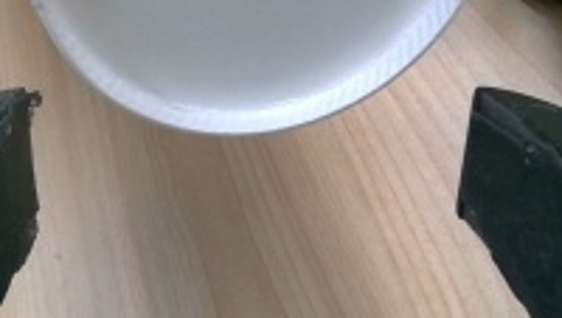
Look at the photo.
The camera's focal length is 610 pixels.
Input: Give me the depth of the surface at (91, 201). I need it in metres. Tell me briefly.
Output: 0.235 m, roughly.
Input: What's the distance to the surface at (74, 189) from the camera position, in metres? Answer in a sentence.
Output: I'd estimate 0.239 m.
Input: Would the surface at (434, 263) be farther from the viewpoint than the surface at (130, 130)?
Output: No
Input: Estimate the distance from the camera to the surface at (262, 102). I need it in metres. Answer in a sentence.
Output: The depth is 0.113 m.
